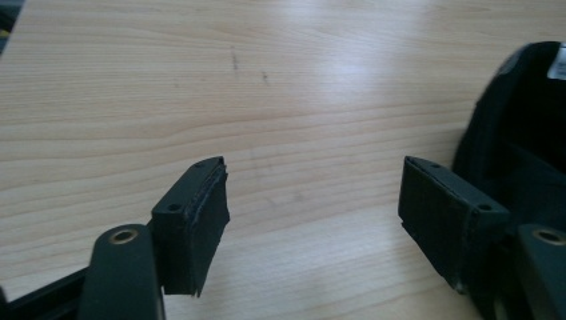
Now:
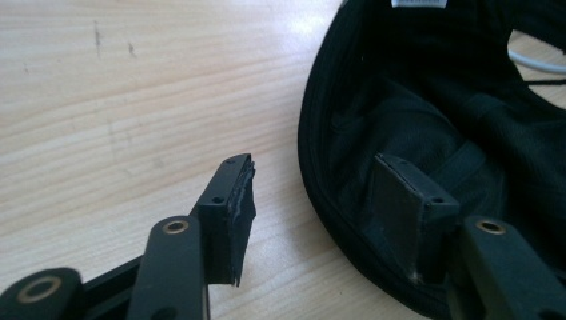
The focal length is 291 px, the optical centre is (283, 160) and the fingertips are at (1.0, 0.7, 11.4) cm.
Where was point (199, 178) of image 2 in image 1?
[338, 218]
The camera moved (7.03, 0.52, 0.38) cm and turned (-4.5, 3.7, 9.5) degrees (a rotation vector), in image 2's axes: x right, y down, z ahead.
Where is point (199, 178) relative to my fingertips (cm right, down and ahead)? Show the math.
In image 1: (338, 218)
Lens distortion: small
With the camera's turn undone = (338, 218) rotated by (4.5, -3.7, -9.5) degrees = (325, 186)
Parallax in x = 325 - 199 = 126 px
Pixels from centre = 325 - 283 = 42 px
Depth = (focal length * move right - pixels from centre * move ahead) / parallax = (291 * 7.03 - 42 * 0.38) / 126 = (2045.73 - 15.96) / 126 = 2029.77 / 126 = 16.1 cm
Right of the camera = (x - centre x) * depth / focal length = (199 - 283) * 16.1 / 291 = -4.6 cm
Down from the camera = (y - centre y) * depth / focal length = (178 - 160) * 16.1 / 291 = 1.0 cm
Offset = (right, down, depth) - fingertips = (-4.6, 1.0, 16.1) - (1.0, 0.7, 11.4) = (-5.6, 0.3, 4.7) cm
Is that point where the fingertips would close? no
